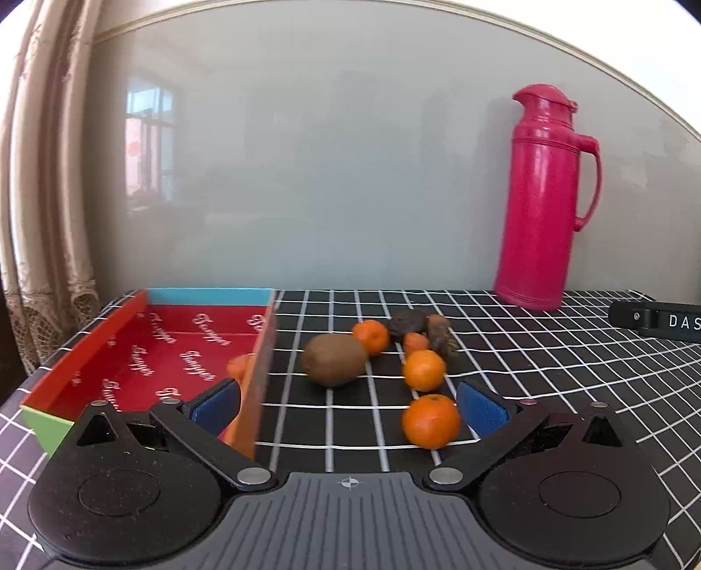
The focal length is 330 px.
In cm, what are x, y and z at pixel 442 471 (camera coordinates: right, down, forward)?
(2.0, 3.6, 6.2)

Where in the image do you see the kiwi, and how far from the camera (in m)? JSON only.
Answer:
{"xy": [335, 360], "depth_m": 0.276}

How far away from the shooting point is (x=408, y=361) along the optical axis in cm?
28.9

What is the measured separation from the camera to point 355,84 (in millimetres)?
449

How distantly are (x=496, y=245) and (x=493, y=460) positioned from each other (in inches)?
22.26

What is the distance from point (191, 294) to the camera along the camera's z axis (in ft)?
1.143

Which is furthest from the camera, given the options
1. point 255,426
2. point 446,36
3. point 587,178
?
point 587,178

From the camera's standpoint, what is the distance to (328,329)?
40.0 centimetres

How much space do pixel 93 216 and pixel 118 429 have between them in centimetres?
63.4

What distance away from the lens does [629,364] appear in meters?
0.313

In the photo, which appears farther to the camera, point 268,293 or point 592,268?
point 592,268

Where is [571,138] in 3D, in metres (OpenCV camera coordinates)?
(0.348, -0.259, 0.382)

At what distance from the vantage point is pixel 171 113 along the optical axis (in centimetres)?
43.5

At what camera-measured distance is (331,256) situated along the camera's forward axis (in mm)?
546

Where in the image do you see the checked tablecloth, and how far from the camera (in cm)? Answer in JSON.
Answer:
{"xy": [548, 373], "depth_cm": 31.2}

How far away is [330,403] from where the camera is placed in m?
0.270

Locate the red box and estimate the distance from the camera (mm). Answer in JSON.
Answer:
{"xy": [132, 351], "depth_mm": 297}

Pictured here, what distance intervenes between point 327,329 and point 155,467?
0.345 metres

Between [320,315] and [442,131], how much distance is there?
0.365 m

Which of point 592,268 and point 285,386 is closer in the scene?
point 285,386
